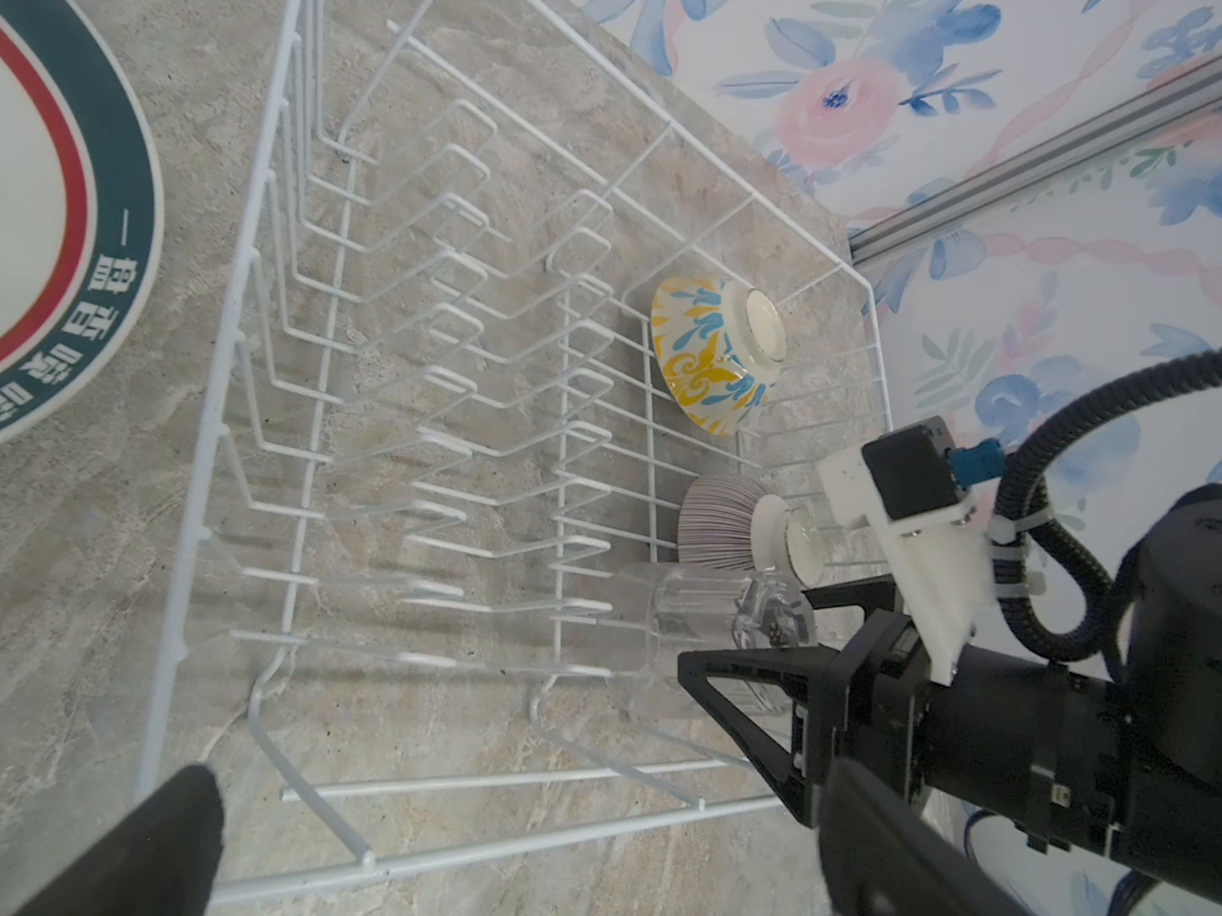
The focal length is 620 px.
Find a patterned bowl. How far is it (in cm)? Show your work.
Pixel: (716, 323)
Opposite edges: (657, 356), (785, 356)
Span in pixels = 785 - 657 = 128 px
Physical span: about 9.0 cm
Depth = focal length * physical span / span in pixels = 620 * 9.0 / 128 = 43.6 cm
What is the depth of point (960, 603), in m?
0.234
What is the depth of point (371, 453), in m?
0.311
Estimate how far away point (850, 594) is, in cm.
31.7
